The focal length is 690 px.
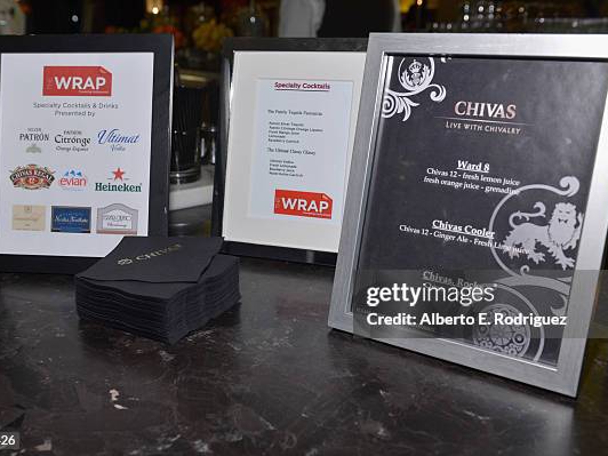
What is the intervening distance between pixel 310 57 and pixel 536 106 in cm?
44

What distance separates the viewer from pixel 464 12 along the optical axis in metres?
2.94

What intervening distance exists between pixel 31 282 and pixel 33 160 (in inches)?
7.2

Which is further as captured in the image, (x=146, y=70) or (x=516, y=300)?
(x=146, y=70)

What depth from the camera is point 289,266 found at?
3.65 ft

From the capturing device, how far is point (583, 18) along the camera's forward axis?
3011mm

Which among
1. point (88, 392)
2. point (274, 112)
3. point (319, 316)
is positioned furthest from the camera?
point (274, 112)

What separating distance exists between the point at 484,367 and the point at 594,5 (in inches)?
117

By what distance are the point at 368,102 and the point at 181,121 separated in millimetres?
606

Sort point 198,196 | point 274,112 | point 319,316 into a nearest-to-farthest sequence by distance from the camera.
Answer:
point 319,316, point 274,112, point 198,196

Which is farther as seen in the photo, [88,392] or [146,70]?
[146,70]

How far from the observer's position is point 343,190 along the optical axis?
41.8 inches

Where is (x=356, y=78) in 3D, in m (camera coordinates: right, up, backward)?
(0.08, 0.23, -1.05)

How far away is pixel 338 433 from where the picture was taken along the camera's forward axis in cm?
63

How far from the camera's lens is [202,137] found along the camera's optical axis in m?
1.52

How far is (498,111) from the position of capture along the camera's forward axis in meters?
0.74

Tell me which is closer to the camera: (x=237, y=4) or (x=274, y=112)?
(x=274, y=112)

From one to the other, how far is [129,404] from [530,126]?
0.50m

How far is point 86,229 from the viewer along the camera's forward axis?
3.35 ft

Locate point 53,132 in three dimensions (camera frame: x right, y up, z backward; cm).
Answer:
(-37, 14, -103)

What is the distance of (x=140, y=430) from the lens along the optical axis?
0.63 metres

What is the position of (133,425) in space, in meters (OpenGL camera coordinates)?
(-0.16, -0.18, -0.64)

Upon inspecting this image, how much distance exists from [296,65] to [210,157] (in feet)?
1.72
